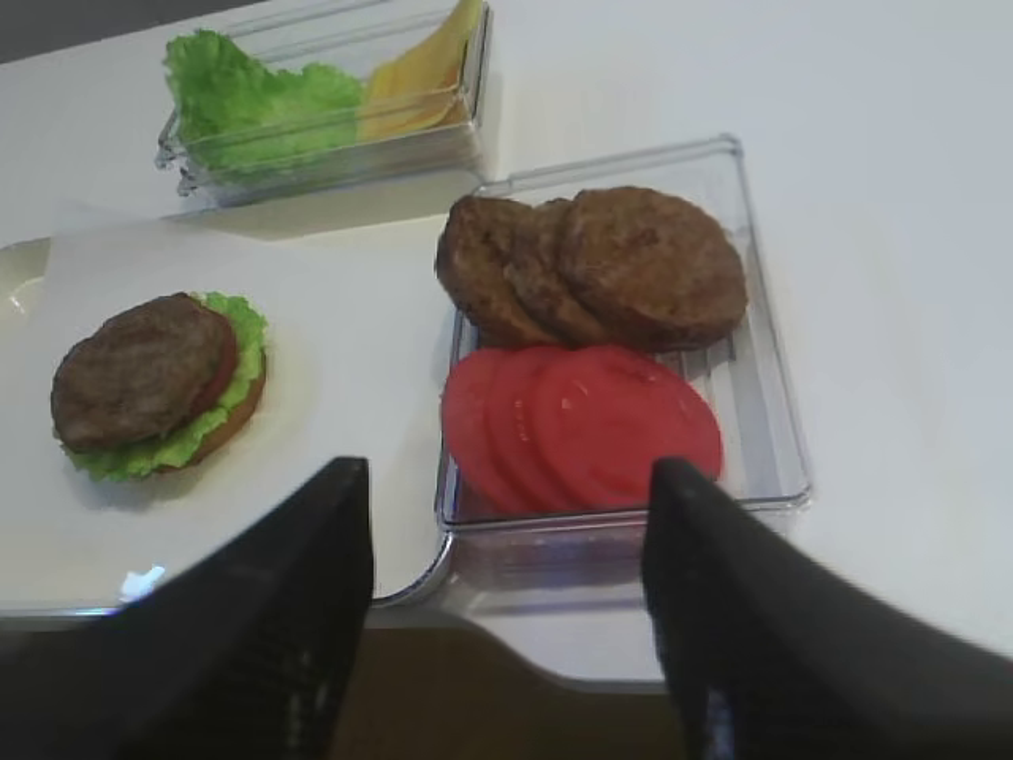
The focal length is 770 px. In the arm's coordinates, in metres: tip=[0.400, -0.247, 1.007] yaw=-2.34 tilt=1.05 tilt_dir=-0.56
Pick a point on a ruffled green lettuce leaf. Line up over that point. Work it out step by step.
Ruffled green lettuce leaf: at (132, 463)
Spot straight below the gripper: (685, 742)
Gap right in the image ≈ -0.241 m
Gap up in the image ≈ 0.128 m
Image right, in the arm's axes = (cos(yaw), sin(yaw)) = (cos(-2.34), sin(-2.34)) = (-0.696, -0.718)
Image up, in the arm's axes = (-sin(yaw), cos(yaw)) = (0.718, -0.696)
Move = gap right × image right + gap up × image up = -0.241 × (-0.696, -0.718) + 0.128 × (0.718, -0.696) = (0.260, 0.084) m
New position = tip + move = (0.400, -0.247) + (0.260, 0.084) = (0.660, -0.163) m
Length of the move = √(0.260² + 0.084²) = 0.273 m
Lined up before the move (within 0.02 m)? 0.273 ≥ 0.02, so no
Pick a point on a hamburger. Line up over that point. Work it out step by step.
Hamburger: at (152, 391)
Spot straight below the gripper: (685, 742)
Gap right in the image ≈ -0.225 m
Gap up in the image ≈ 0.155 m
Image right, in the arm's axes = (cos(yaw), sin(yaw)) = (cos(-2.34), sin(-2.34)) = (-0.696, -0.718)
Image up, in the arm's axes = (-sin(yaw), cos(yaw)) = (0.718, -0.696)
Move = gap right × image right + gap up × image up = -0.225 × (-0.696, -0.718) + 0.155 × (0.718, -0.696) = (0.268, 0.054) m
New position = tip + move = (0.400, -0.247) + (0.268, 0.054) = (0.668, -0.193) m
Length of the move = √(0.268² + 0.054²) = 0.273 m
Lined up before the move (within 0.02 m)? 0.273 ≥ 0.02, so no
